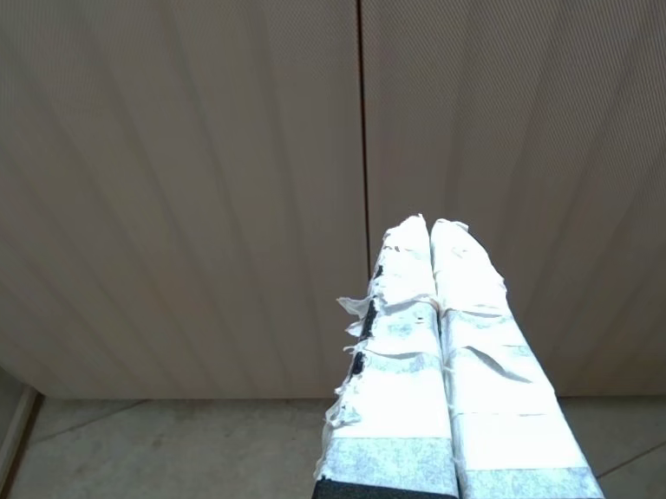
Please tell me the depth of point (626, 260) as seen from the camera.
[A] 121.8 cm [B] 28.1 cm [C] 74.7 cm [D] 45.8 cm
[D]
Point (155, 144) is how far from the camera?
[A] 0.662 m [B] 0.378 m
[B]
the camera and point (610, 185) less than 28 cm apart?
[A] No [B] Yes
[A]
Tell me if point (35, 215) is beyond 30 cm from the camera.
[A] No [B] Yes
[B]
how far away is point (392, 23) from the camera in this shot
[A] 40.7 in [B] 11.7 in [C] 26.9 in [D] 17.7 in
[B]
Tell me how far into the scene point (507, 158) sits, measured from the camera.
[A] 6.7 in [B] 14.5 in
[B]
